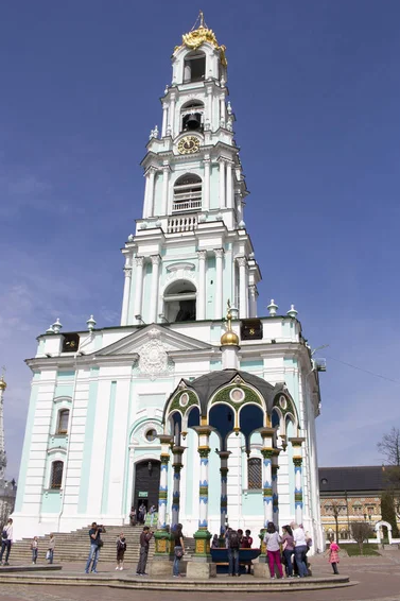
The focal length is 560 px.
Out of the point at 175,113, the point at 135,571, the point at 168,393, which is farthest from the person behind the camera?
the point at 175,113

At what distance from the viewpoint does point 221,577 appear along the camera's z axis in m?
14.9

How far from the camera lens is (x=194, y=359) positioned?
96.4 ft

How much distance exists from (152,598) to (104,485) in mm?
17514

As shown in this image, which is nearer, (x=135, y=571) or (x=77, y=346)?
(x=135, y=571)

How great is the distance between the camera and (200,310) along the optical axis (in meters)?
32.6

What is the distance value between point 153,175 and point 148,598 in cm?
3087

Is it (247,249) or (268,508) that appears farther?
(247,249)

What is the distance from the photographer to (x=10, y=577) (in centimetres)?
1450

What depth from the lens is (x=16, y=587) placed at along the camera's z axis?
1325 centimetres

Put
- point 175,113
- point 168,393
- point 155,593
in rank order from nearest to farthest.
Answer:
point 155,593, point 168,393, point 175,113

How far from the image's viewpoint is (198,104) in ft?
136

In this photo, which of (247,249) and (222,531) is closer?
(222,531)

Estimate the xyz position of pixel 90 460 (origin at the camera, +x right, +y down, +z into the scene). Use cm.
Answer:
(-562, 821, 2884)

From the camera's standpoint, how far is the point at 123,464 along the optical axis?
93.1 ft

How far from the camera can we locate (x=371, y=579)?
16.2 metres

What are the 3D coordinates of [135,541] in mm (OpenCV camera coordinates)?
(-2789, 10350, 24209)

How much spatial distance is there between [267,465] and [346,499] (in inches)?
2590

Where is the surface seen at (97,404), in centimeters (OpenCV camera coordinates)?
(-551, 553, 3000)

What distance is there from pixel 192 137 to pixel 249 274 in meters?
10.5

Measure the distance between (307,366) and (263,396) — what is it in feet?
50.7

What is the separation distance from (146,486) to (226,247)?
14.8 meters

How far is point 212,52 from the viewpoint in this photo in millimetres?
43120
